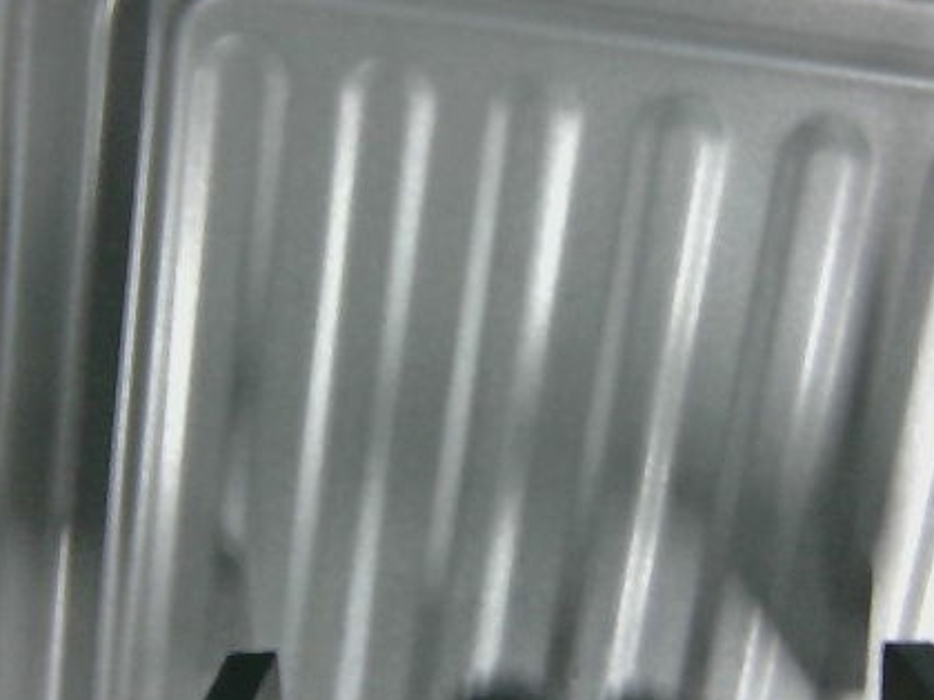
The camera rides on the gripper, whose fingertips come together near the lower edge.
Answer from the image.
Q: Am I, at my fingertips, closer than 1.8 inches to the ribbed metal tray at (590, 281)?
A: No.
